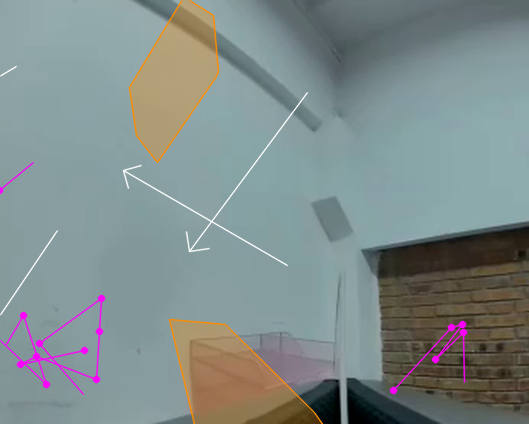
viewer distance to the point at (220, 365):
393 mm.
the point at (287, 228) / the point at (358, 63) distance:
1389 mm.
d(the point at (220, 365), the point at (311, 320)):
595 mm.
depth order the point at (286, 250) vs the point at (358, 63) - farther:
The point at (358, 63).
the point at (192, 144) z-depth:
773 mm.
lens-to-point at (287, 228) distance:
962 mm.
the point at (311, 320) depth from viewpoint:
888 mm.
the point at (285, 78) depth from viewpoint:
1126 mm.
